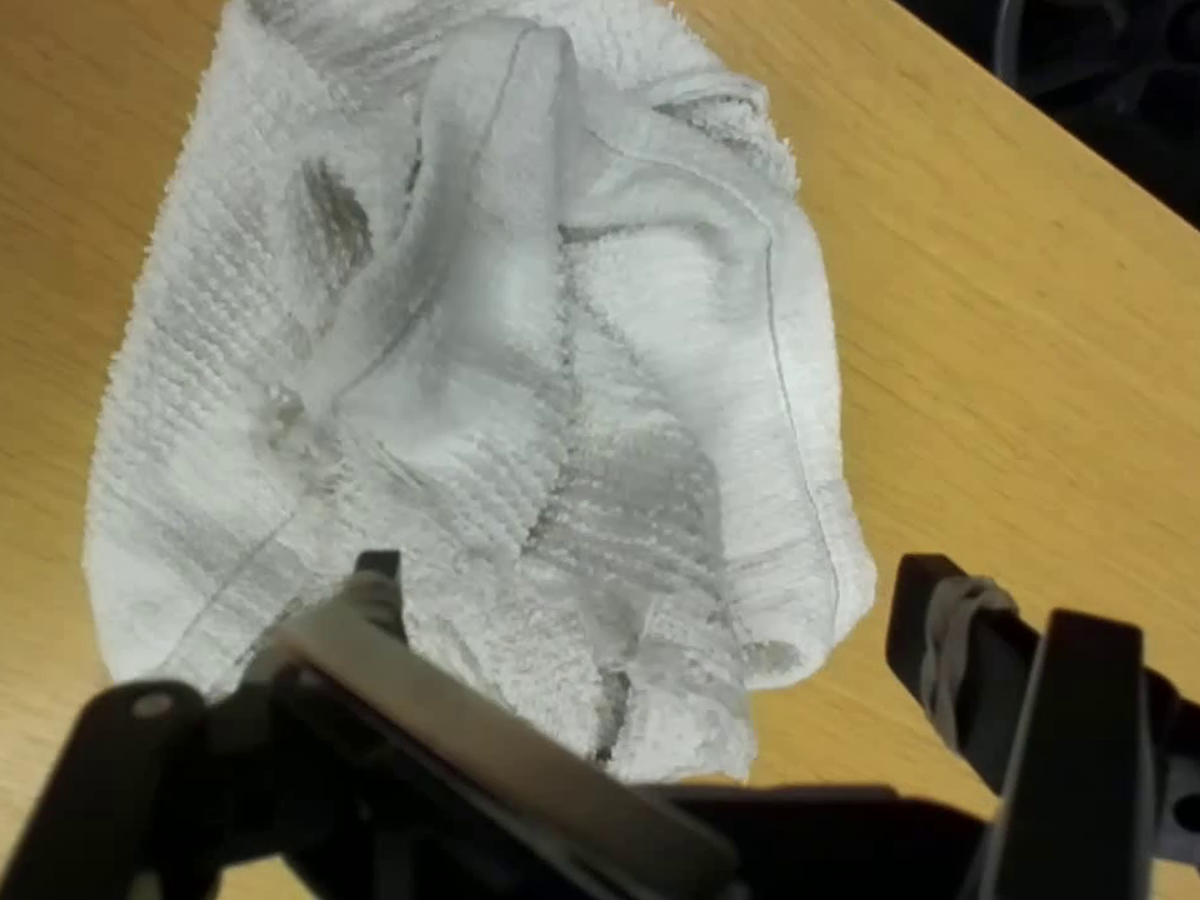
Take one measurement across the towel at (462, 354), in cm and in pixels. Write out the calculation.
True size ≈ 17.8 cm
Endpoints: (135, 289), (838, 430)
Size in pixels = √((838 − 135)² + (430 − 289)²) = 717 px
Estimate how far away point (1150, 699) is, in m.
0.111
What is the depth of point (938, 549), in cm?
28.2
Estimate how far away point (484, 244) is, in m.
0.194
